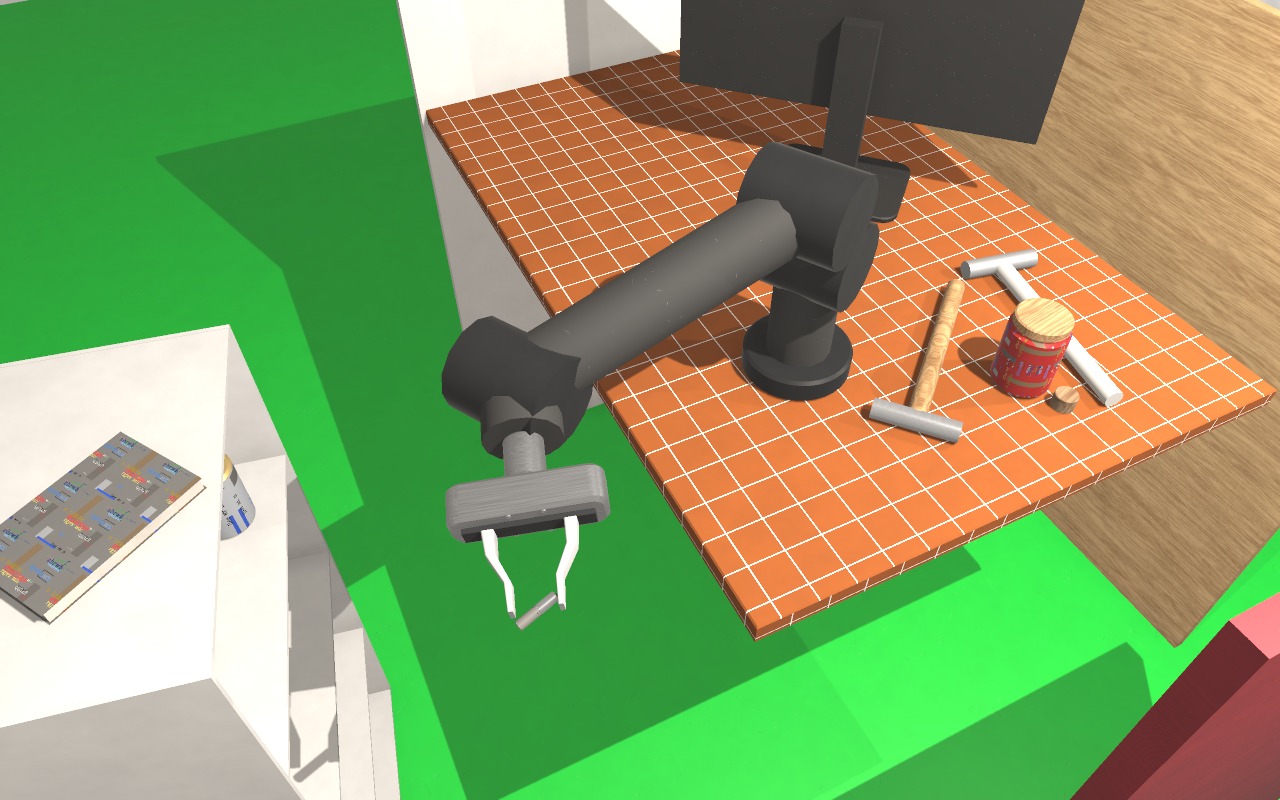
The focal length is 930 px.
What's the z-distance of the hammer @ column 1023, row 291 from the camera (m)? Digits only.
1.31
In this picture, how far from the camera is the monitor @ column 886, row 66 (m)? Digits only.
1.37
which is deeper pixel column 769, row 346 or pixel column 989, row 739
pixel column 989, row 739
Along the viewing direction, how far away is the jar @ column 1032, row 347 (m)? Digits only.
1.13
